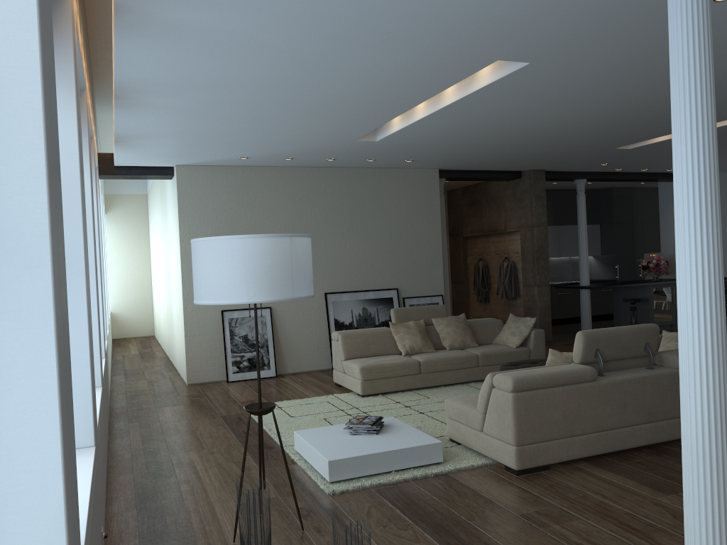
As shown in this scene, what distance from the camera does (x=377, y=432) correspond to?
5000mm

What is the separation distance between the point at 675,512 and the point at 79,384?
134 inches

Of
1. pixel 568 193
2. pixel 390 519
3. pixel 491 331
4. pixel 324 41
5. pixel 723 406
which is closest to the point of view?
pixel 723 406

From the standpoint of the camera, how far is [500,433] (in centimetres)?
454

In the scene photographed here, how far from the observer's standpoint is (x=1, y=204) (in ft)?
4.78

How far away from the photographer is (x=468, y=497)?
4074 millimetres

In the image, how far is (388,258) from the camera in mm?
9678

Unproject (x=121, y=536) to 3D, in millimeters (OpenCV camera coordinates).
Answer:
(-1434, 1560, 3724)

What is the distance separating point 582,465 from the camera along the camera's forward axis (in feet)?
15.0

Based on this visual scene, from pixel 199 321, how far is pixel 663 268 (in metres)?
8.66

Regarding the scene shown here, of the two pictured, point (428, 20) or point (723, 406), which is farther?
point (428, 20)

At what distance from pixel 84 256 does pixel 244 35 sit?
1.71 metres

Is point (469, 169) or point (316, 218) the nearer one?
point (316, 218)

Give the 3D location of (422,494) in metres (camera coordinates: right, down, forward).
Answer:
(0.39, 1.47, 4.16)

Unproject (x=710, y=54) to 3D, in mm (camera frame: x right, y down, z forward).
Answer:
(1350, -850, 2451)

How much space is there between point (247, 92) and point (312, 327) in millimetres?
4642

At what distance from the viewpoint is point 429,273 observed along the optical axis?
32.6 feet

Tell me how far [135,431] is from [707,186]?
550cm

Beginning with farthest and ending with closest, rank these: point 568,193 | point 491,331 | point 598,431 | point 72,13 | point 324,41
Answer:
point 568,193 > point 491,331 > point 598,431 > point 324,41 > point 72,13

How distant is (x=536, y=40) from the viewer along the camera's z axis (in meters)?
4.26

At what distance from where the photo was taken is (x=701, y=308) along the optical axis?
8.04ft

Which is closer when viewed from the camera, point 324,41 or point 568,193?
point 324,41

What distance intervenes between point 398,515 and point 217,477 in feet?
5.14
